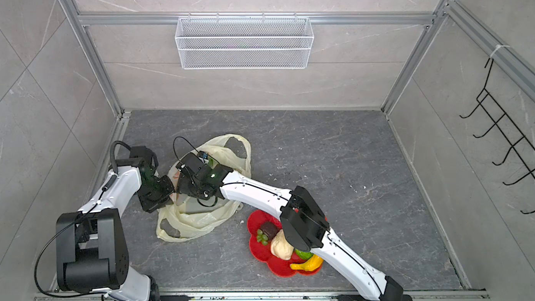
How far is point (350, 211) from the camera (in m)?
0.937
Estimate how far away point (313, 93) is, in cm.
120.2
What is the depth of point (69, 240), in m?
0.446
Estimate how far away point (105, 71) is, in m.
1.101
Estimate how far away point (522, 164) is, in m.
0.677
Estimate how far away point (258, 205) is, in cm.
67.1
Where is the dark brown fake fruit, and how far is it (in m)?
(270, 228), 0.840 m
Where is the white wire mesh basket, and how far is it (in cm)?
(199, 47), 95.2 cm
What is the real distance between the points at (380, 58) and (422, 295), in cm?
78.9
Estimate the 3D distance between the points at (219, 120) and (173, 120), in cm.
19.3
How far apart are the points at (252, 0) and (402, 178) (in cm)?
81.6
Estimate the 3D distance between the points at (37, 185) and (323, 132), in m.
0.993
